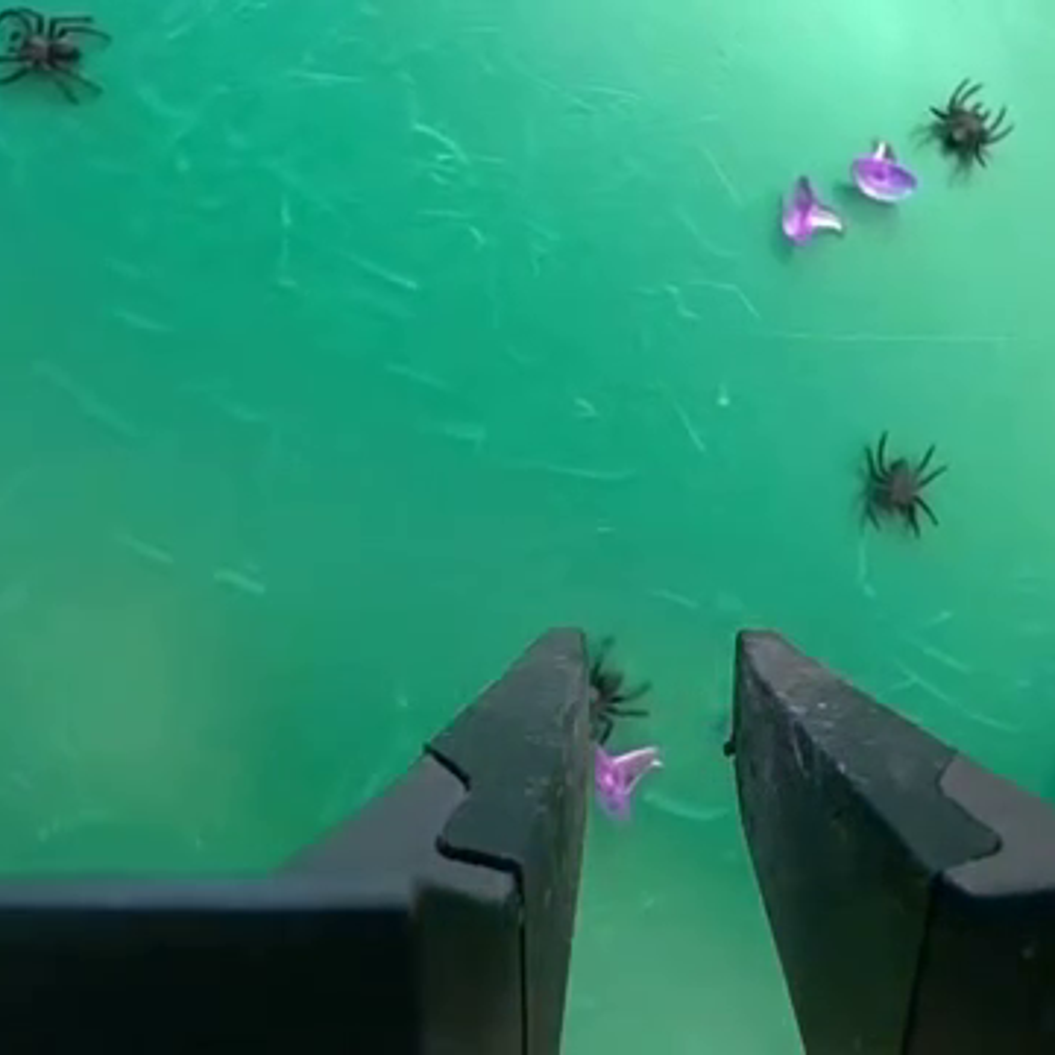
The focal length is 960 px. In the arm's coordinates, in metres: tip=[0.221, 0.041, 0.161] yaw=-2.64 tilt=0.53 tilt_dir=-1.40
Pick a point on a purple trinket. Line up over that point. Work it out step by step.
Purple trinket: pixel (619, 778)
Going straight down, the gripper lands at: (514, 671)
Error right in the picture: about 0.031 m
Error up in the picture: about -0.032 m
Picture right, in the arm's axes = (cos(yaw), sin(yaw)) = (cos(-2.64), sin(-2.64)) = (-0.877, -0.481)
Picture up, in the arm's axes = (-sin(yaw), cos(yaw)) = (0.481, -0.877)
Move = error right * picture right + error up * picture up = 0.031 * (-0.877, -0.481) + (-0.032) * (0.481, -0.877) = (-0.043, 0.013) m
New position = tip + move = (0.221, 0.041) + (-0.043, 0.013) = (0.178, 0.054) m
Distance to move = sqrt((-0.043)^2 + 0.013^2) = 0.045 m
Lined up already (within 0.02 m)? 0.045 >= 0.02, so no
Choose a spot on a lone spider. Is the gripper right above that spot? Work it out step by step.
Lone spider: pixel (901, 485)
Going straight down, the gripper lands at: (514, 671)
Error right in the picture: about 0.130 m
Error up in the picture: about 0.060 m
Picture right, in the arm's axes = (cos(yaw), sin(yaw)) = (cos(-2.64), sin(-2.64)) = (-0.877, -0.481)
Picture up, in the arm's axes = (-sin(yaw), cos(yaw)) = (0.481, -0.877)
Move = error right * picture right + error up * picture up = 0.130 * (-0.877, -0.481) + 0.060 * (0.481, -0.877) = (-0.085, -0.115) m
New position = tip + move = (0.221, 0.041) + (-0.085, -0.115) = (0.136, -0.074) m
Distance to move = sqrt((-0.085)^2 + (-0.115)^2) = 0.143 m
Lined up (within 0.02 m)? 0.143 >= 0.02, so no
